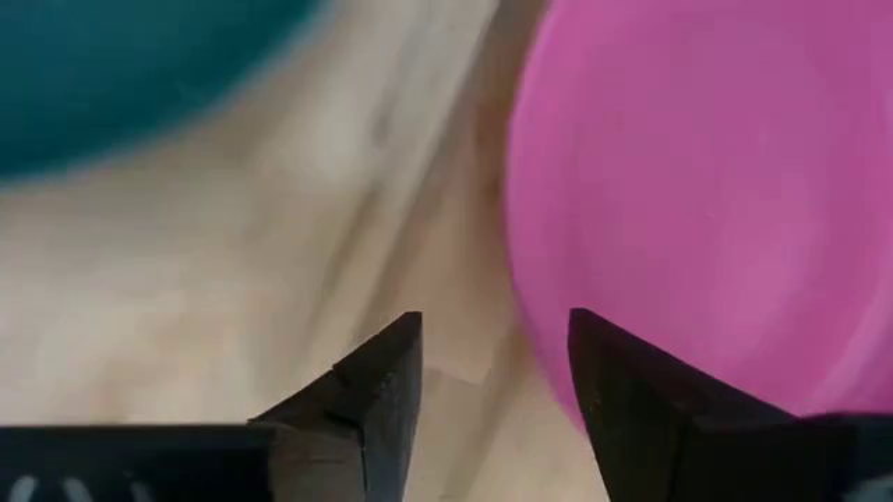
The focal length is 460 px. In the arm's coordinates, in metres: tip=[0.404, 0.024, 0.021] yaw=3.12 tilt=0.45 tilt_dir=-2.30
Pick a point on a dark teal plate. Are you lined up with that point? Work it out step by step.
Dark teal plate: pixel (116, 64)
Going straight down, the gripper lands at: (462, 312)
Error right in the picture ≈ -0.083 m
Error up in the picture ≈ 0.059 m
Picture right, in the arm's axes = (cos(yaw), sin(yaw)) = (cos(3.12), sin(3.12)) = (-1.000, 0.022)
Picture up, in the arm's axes = (-sin(yaw), cos(yaw)) = (-0.022, -1.000)
Move = error right * picture right + error up * picture up = -0.083 * (-1.000, 0.022) + 0.059 * (-0.022, -1.000) = (0.082, -0.061) m
Target = tip + move = (0.404, 0.024) + (0.082, -0.061) = (0.486, -0.037) m
Distance to move = sqrt(0.082^2 + (-0.061)^2) = 0.102 m
Lined up (within 0.02 m)? 0.102 >= 0.02, so no
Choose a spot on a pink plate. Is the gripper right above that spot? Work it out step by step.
Pink plate: pixel (702, 147)
Going straight down, the gripper lands at: (462, 312)
Error right in the picture ≈ 0.080 m
Error up in the picture ≈ 0.053 m
Picture right, in the arm's axes = (cos(yaw), sin(yaw)) = (cos(3.12), sin(3.12)) = (-1.000, 0.022)
Picture up, in the arm's axes = (-sin(yaw), cos(yaw)) = (-0.022, -1.000)
Move = error right * picture right + error up * picture up = 0.080 * (-1.000, 0.022) + 0.053 * (-0.022, -1.000) = (-0.081, -0.051) m
Target = tip + move = (0.404, 0.024) + (-0.081, -0.051) = (0.323, -0.027) m
Distance to move = sqrt((-0.081)^2 + (-0.051)^2) = 0.096 m
Lined up (within 0.02 m)? 0.096 >= 0.02, so no
